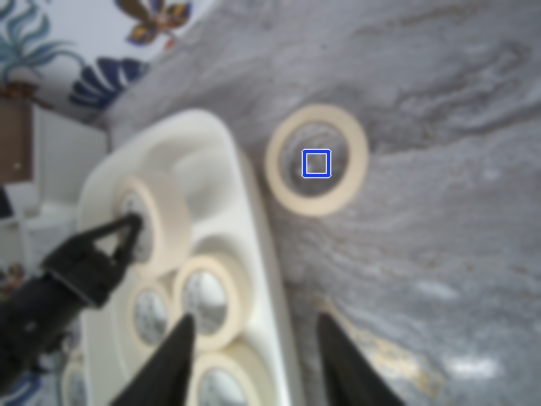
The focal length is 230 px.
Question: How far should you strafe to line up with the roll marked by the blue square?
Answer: It comes to 2.8 inches right.

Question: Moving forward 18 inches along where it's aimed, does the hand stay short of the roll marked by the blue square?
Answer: Nope.

